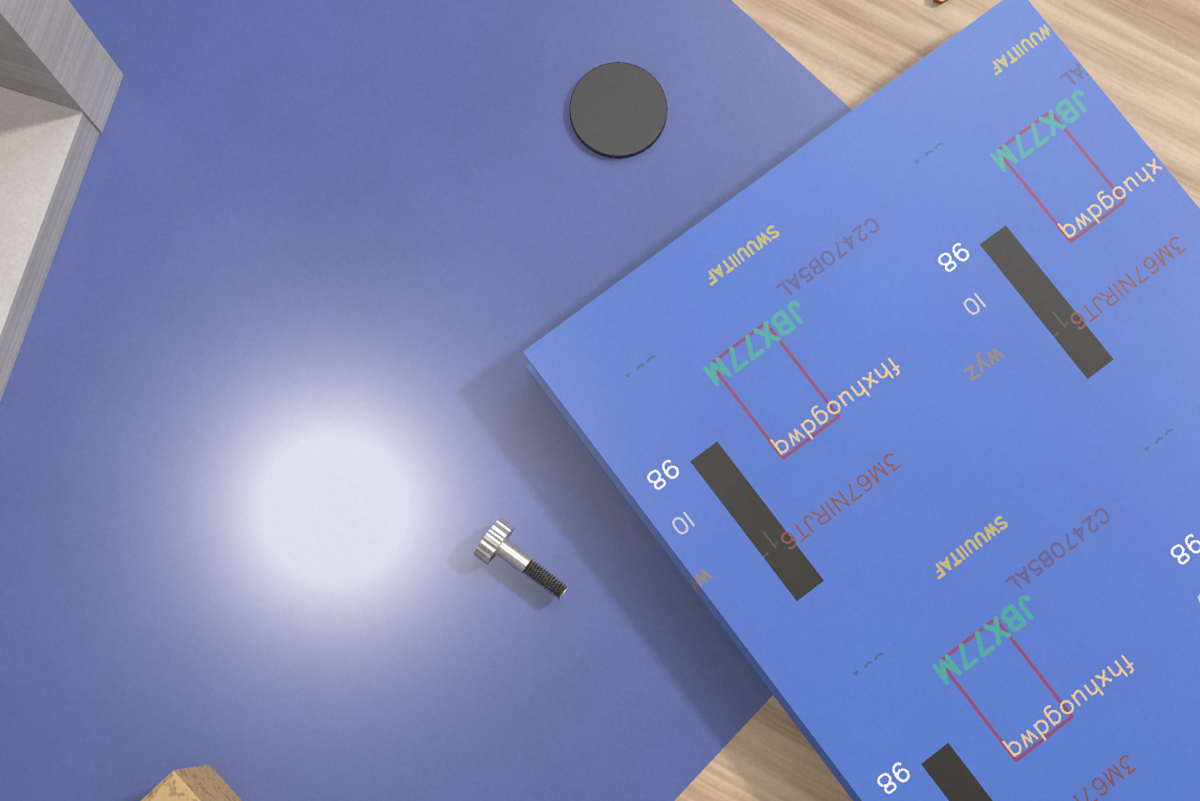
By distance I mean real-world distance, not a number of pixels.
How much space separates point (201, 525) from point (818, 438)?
0.130 metres

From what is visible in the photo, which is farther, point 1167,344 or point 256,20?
point 256,20

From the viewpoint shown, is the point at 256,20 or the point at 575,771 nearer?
the point at 575,771

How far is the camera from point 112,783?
386 mm

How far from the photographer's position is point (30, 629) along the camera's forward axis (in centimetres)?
39.1

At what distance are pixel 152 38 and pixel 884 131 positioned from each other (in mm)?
160

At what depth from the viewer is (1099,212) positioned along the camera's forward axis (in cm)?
38.9

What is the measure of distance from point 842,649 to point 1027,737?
0.132 feet

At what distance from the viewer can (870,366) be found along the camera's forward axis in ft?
1.257

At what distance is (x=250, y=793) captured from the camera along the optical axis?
386mm

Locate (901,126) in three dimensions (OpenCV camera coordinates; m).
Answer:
(0.063, -0.057, 0.391)

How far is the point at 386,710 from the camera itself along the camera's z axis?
38.9 cm

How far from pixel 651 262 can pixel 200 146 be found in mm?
103

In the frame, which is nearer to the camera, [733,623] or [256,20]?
[733,623]

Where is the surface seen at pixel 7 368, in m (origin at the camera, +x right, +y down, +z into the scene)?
(-0.125, -0.007, 0.397)

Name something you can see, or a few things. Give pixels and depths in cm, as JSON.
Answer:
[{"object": "bolt", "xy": [517, 557], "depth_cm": 38.7}]

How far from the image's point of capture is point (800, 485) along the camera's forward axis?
1.244ft

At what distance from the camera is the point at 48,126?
1.293 ft
